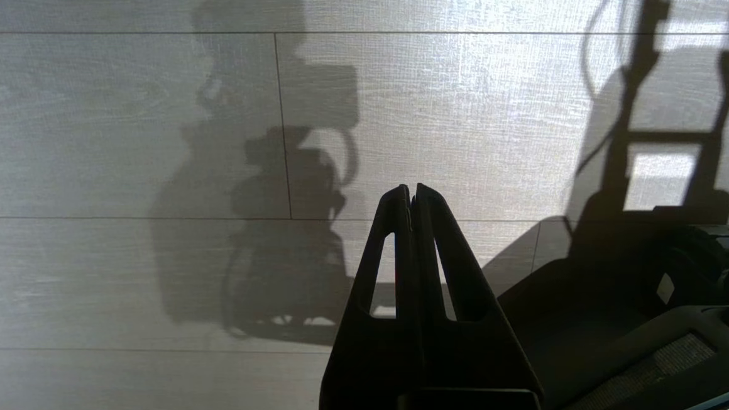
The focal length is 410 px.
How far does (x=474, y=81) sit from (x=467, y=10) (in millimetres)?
63

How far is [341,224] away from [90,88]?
11.29 inches

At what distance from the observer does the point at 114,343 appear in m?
0.547

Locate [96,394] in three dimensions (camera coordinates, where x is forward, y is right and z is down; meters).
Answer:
(0.586, -0.382, 0.270)

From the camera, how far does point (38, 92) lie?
1.392ft

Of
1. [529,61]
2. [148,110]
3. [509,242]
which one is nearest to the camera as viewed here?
[529,61]

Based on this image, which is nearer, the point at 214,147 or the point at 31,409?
the point at 214,147

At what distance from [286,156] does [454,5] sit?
217mm

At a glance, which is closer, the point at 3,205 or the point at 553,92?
the point at 553,92

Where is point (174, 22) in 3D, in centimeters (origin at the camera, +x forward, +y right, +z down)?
(39.1, -17.7, -17.0)

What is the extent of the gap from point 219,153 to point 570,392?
391mm

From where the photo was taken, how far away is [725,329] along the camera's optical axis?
0.264 m

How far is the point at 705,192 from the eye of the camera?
426 millimetres

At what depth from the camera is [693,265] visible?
0.372m

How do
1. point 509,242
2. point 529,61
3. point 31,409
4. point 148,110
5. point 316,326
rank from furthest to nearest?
point 31,409
point 316,326
point 509,242
point 148,110
point 529,61

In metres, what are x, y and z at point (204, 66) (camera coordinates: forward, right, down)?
(0.404, -0.154, -0.133)

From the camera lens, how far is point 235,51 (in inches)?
15.65

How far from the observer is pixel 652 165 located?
0.419 metres

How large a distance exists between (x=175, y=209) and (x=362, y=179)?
0.697ft

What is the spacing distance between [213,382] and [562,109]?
54.9 cm

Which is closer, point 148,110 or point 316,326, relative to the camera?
point 148,110

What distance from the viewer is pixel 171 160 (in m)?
0.443

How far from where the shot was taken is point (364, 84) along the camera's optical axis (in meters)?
0.403
